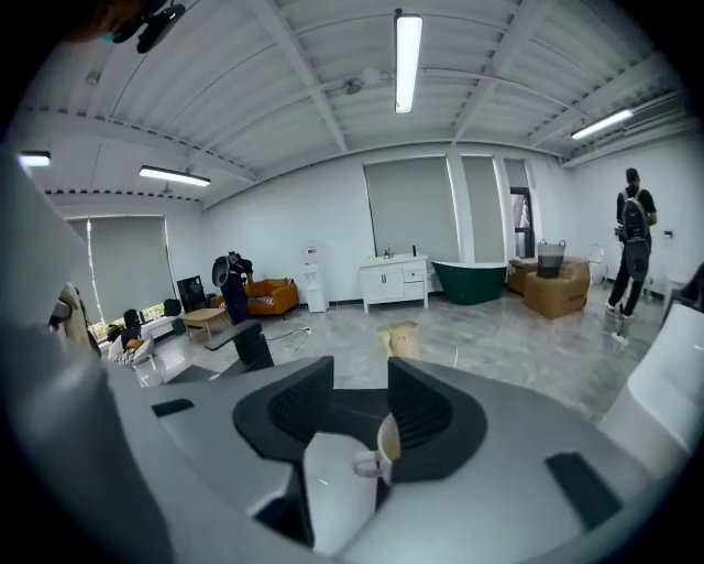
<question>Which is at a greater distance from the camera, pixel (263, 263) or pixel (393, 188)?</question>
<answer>pixel (263, 263)</answer>
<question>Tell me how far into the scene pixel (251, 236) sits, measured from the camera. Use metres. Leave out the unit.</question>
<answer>3.17</answer>
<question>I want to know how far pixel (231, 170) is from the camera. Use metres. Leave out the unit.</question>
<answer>2.15</answer>
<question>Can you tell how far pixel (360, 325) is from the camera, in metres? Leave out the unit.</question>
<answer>2.19</answer>
